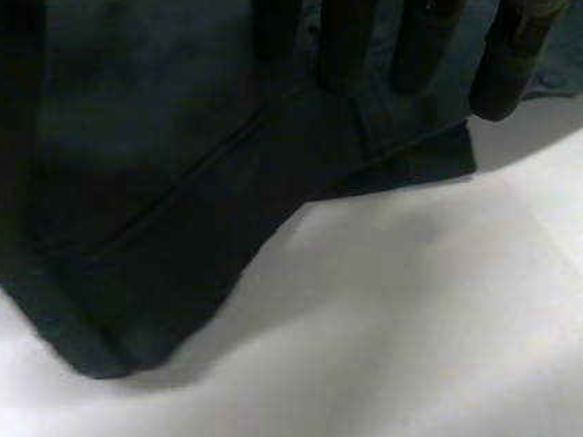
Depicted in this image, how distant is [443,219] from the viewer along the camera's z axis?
240 millimetres

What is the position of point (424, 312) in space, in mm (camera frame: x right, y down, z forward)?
(52, 37, 217)

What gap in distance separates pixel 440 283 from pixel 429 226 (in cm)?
2.7

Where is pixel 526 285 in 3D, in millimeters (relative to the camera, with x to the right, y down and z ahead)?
(95, 27, 226)

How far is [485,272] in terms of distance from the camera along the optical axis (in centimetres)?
22.8

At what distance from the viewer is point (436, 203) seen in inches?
9.60

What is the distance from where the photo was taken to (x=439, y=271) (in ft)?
0.745

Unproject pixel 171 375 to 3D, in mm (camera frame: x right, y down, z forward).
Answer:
(-46, 60, 202)

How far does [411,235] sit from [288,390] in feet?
0.275

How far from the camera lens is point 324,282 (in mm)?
223

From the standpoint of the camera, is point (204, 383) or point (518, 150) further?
point (518, 150)

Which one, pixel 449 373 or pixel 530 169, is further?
pixel 530 169

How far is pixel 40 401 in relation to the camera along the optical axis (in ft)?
0.640

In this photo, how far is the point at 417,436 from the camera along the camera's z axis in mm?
197

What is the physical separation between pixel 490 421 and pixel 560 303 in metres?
0.058

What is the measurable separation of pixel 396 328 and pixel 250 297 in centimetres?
5.8

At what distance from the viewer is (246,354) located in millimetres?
208

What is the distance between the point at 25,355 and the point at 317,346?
0.113m

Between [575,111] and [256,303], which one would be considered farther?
[575,111]

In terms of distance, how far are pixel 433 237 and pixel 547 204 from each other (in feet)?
0.185

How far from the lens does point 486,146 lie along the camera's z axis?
262 mm
